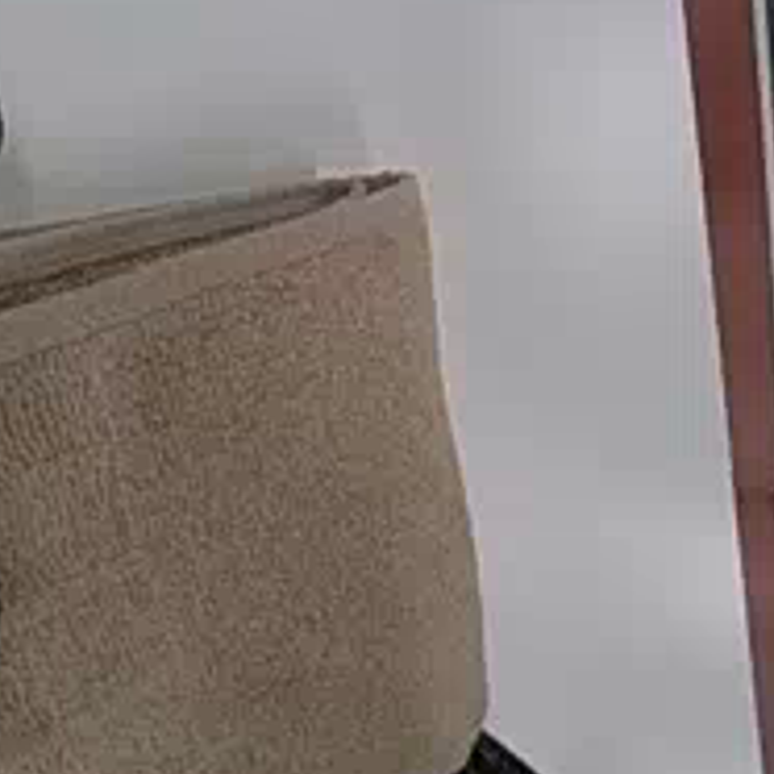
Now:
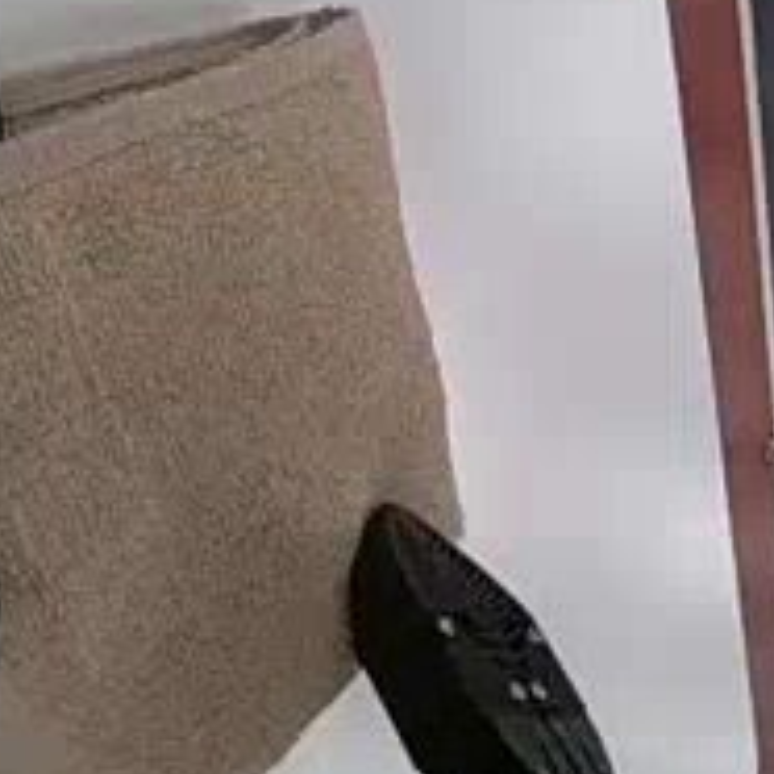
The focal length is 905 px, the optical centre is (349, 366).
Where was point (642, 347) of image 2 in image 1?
[667, 444]
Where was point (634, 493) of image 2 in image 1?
[656, 589]
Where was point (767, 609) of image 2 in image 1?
out of view
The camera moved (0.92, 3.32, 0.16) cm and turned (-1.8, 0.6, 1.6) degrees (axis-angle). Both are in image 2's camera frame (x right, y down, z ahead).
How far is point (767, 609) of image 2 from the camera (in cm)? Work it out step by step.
Same point in image 1: out of view, so can't triangulate
Depth by eye ≈ 358.9 cm
